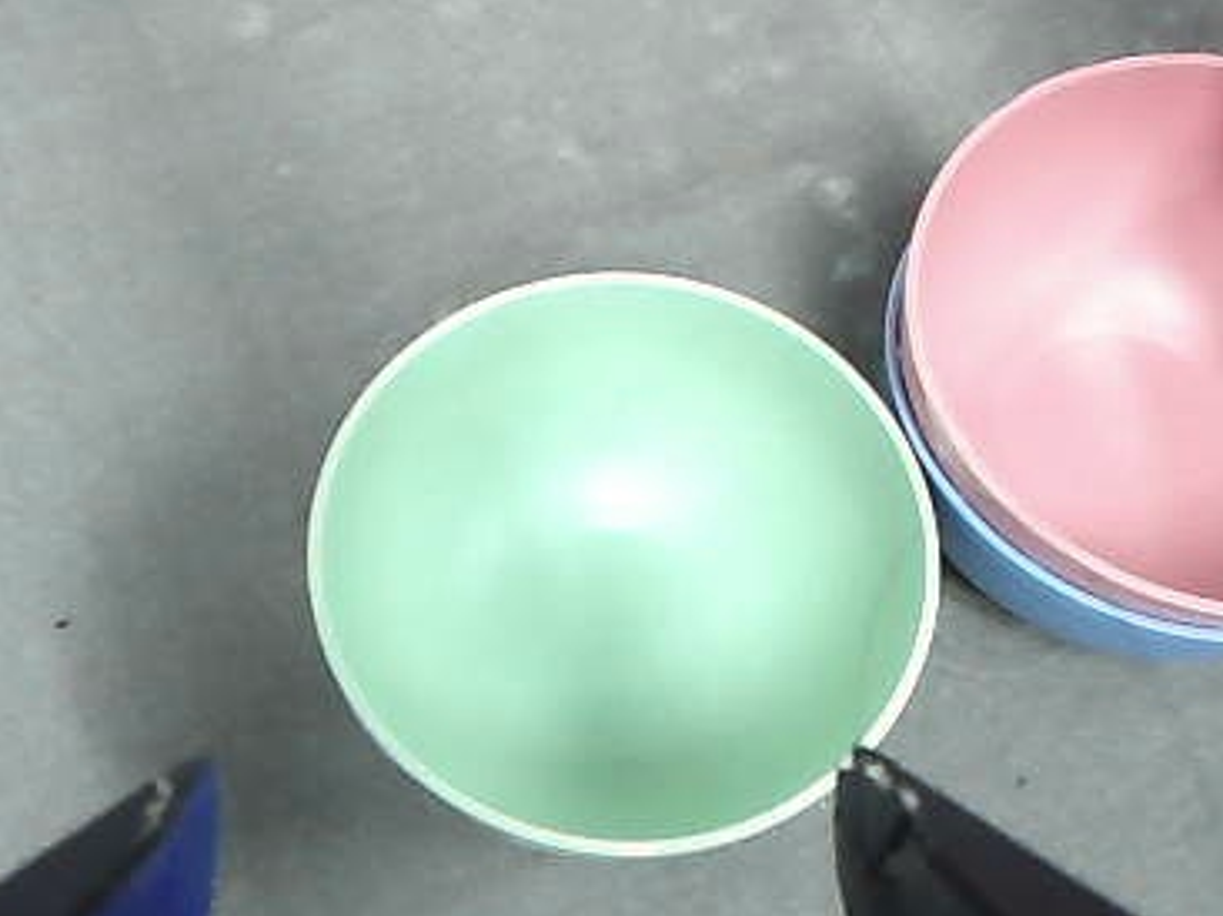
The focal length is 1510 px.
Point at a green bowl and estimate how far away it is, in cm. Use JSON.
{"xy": [626, 526], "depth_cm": 43.6}
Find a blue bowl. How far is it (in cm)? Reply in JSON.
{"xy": [997, 569], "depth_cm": 37.9}
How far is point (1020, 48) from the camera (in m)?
0.525
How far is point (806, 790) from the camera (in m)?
0.339
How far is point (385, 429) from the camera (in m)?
0.388
